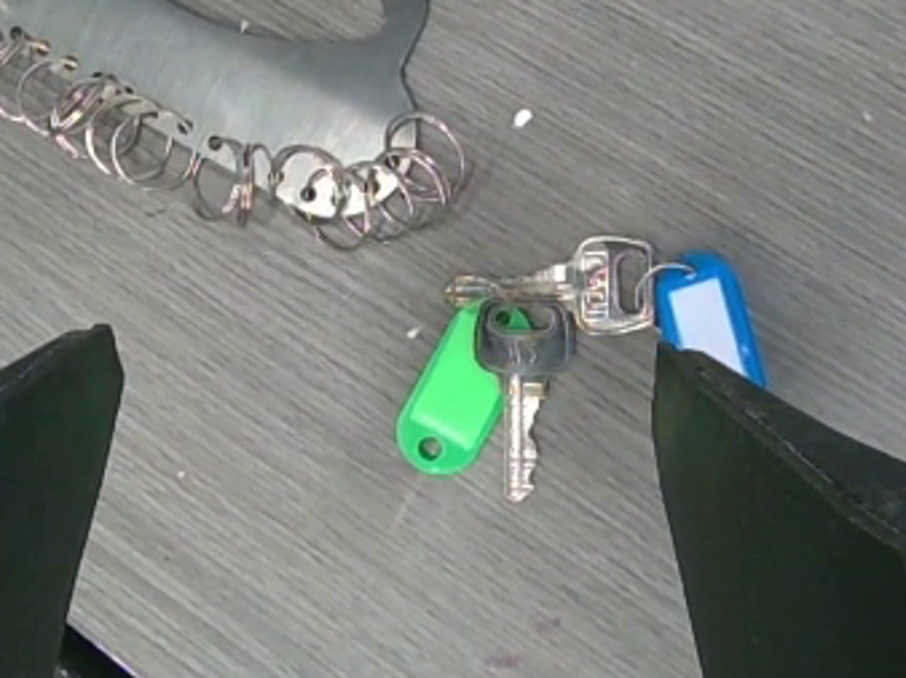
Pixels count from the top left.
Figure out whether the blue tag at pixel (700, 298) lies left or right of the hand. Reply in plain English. Relative to the gripper, the blue tag at pixel (700, 298) is on the right.
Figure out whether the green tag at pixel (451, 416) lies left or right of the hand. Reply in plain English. Relative to the gripper, the green tag at pixel (451, 416) is on the right.
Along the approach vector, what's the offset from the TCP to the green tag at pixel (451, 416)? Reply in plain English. The forward offset of the green tag at pixel (451, 416) from the gripper's fingertips along the gripper's axis is 5.5 cm.
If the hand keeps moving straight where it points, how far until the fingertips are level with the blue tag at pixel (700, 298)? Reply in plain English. The approach-axis offset between the TCP and the blue tag at pixel (700, 298) is 6.6 cm.
